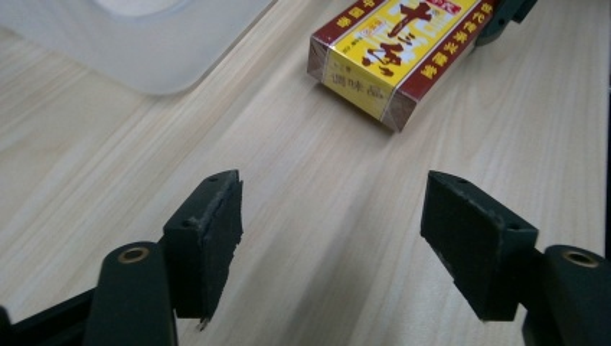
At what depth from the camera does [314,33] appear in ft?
0.479

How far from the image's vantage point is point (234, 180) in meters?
0.088

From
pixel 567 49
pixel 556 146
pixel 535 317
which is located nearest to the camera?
pixel 535 317

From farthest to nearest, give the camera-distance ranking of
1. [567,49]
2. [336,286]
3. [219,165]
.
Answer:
[567,49] → [219,165] → [336,286]

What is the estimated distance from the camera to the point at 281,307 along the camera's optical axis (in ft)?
0.391

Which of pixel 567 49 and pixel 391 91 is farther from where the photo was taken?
pixel 567 49

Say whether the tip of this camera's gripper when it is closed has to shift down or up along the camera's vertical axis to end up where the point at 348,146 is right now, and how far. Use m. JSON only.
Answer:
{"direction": "up", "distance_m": 0.021}

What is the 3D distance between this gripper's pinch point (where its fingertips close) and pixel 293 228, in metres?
0.030

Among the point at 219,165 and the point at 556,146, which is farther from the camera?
the point at 556,146

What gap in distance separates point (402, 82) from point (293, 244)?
8.4 centimetres

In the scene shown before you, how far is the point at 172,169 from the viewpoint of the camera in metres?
0.143

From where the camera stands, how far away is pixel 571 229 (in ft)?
0.473

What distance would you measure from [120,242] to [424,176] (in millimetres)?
138

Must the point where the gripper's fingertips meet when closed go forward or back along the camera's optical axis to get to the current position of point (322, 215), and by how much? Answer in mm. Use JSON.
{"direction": "forward", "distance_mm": 25}

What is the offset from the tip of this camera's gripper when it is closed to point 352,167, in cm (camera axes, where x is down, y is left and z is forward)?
(-1.0, -1.3, 3.7)

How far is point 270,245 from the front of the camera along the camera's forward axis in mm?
130

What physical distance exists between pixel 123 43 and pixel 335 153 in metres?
0.136

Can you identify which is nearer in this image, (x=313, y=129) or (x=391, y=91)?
(x=391, y=91)

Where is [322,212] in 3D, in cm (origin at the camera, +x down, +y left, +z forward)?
(1.7, -0.7, 13.9)

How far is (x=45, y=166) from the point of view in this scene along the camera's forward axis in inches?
5.43

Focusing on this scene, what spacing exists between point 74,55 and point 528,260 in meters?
0.218

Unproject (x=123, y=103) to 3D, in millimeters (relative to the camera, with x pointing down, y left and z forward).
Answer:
(-36, 92, 157)

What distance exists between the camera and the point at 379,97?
0.143m

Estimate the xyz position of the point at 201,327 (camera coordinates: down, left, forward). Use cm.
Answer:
(5.5, 3.8, 11.2)

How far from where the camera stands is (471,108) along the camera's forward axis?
17.6 centimetres

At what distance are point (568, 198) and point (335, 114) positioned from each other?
12.3cm
